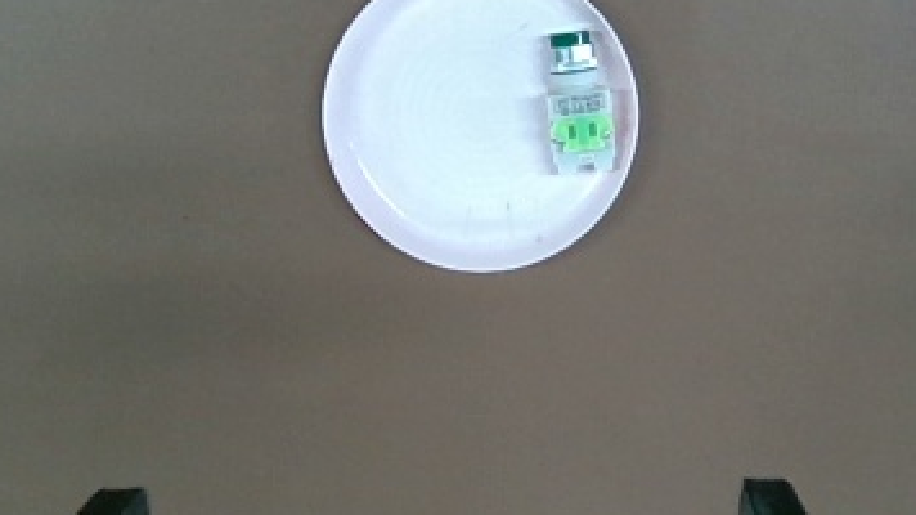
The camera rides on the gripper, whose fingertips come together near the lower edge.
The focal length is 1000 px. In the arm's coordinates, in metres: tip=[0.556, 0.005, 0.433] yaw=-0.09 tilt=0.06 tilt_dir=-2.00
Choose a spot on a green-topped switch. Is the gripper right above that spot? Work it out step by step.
Green-topped switch: pixel (572, 96)
Where the gripper would land: (512, 127)
Gap right in the picture ≈ 0.035 m
Gap up in the picture ≈ 0.021 m
Picture right, in the arm's axes = (cos(yaw), sin(yaw)) = (cos(-0.09), sin(-0.09)) = (0.996, -0.090)
Picture up, in the arm's axes = (-sin(yaw), cos(yaw)) = (0.090, 0.996)
Move = gap right × picture right + gap up × picture up = 0.035 × (0.996, -0.090) + 0.021 × (0.090, 0.996) = (0.037, 0.018) m
Goal = tip + move = (0.556, 0.005) + (0.037, 0.018) = (0.593, 0.023) m
Distance to move = √(0.037² + 0.018²) = 0.041 m
Lined up (within 0.02 m)? 0.041 ≥ 0.02, so no
